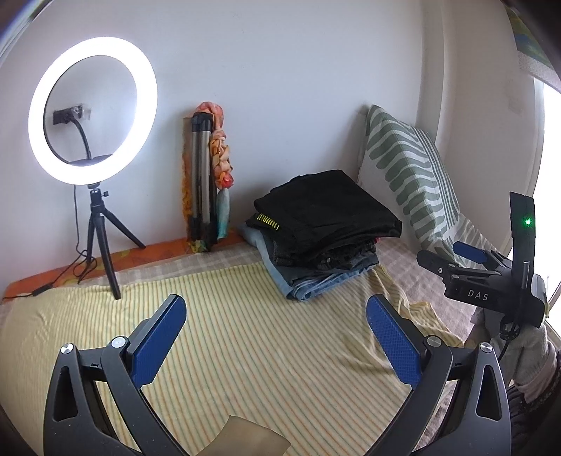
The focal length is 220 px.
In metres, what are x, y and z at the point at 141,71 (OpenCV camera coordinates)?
(-0.206, -0.244, 0.205)

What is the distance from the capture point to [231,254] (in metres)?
0.480

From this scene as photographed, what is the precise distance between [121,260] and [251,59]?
1.840ft

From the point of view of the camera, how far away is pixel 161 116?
0.349 m

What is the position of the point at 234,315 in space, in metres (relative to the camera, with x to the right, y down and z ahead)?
(-0.071, 0.139, 0.334)

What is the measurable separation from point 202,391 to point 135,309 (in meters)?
0.188

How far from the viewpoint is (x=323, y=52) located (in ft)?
1.476

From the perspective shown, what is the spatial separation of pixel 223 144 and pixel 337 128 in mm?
409

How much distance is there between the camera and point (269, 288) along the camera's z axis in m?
0.398

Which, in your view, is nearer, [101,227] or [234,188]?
[101,227]

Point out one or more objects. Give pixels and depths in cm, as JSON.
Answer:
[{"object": "small tripod", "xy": [97, 208], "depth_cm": 30.0}, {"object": "orange cloth", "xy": [220, 159], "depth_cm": 40.1}, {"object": "yellow striped sheet", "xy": [245, 351], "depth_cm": 27.8}]

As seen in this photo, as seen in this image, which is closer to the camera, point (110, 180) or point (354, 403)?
point (354, 403)

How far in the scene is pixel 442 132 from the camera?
0.864 metres

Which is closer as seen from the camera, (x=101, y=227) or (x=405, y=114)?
(x=101, y=227)

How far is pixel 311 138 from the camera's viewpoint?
590 mm

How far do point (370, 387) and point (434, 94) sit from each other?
1.302 metres

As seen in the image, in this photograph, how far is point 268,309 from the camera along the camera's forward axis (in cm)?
35.4

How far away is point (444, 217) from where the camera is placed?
2.300ft
